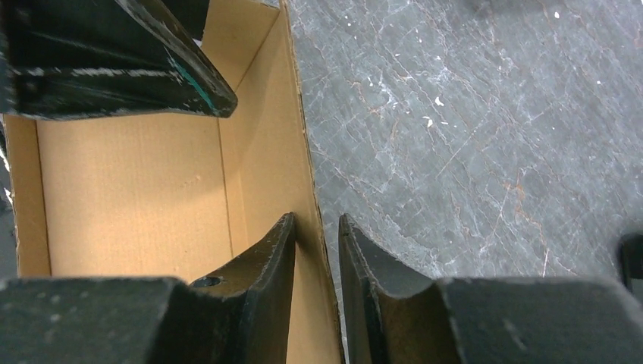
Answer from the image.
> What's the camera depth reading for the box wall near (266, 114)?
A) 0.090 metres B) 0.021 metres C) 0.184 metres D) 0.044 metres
C
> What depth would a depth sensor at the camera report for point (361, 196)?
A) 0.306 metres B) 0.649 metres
A
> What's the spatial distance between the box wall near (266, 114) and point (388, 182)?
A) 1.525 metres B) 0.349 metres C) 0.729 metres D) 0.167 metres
D
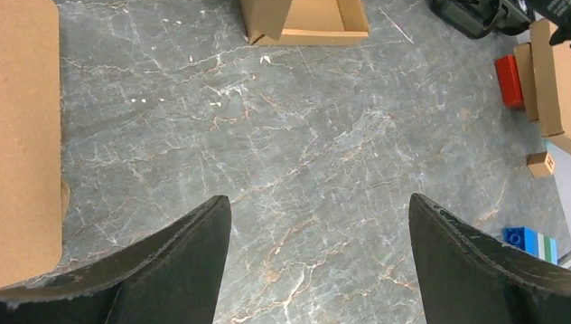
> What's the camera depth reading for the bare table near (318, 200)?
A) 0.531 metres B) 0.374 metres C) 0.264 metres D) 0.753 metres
B
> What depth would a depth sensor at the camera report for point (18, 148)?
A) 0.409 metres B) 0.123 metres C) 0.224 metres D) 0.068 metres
C
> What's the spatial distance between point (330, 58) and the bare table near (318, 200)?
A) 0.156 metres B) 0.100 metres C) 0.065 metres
A
